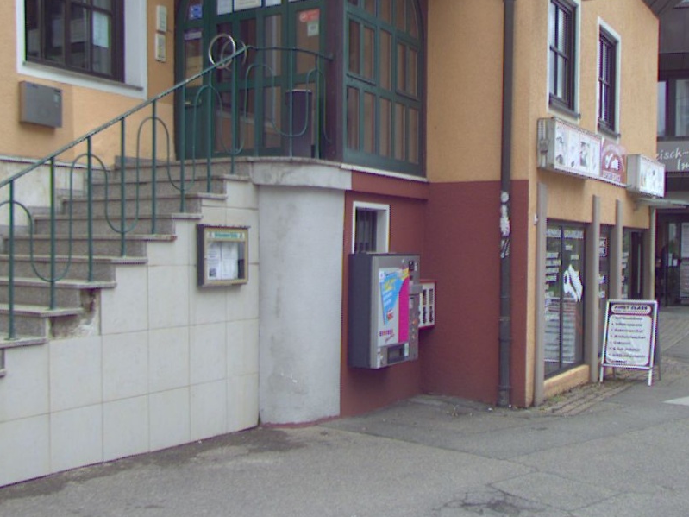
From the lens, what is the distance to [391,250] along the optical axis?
8.02m

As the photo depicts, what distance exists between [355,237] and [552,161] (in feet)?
7.70

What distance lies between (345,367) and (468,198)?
7.91ft

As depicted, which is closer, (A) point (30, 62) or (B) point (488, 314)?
(A) point (30, 62)

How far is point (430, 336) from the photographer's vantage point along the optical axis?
9478 mm

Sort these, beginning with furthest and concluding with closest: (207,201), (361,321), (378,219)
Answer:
(378,219)
(361,321)
(207,201)

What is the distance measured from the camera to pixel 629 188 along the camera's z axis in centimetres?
1258

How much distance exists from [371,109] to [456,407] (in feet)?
11.0

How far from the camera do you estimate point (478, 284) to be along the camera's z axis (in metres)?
9.20

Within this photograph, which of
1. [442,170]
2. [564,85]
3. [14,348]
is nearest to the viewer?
[14,348]

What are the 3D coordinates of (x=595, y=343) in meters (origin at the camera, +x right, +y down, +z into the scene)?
(3.18, 1.04, 11.06)

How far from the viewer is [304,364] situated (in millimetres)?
7397

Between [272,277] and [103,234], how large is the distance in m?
1.59

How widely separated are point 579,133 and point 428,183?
1805 millimetres

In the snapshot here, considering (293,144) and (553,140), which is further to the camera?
(553,140)

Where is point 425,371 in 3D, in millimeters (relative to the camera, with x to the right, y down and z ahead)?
(885, 1205, 9481)

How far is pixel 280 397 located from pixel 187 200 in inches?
72.2

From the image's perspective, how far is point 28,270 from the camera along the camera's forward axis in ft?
20.7

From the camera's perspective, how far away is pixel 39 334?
5.35 m

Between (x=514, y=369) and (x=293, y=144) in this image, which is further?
(x=514, y=369)

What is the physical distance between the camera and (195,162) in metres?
7.47

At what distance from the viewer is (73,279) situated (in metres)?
5.74

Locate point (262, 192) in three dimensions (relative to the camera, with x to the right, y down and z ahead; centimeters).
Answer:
(-71, -55, 735)
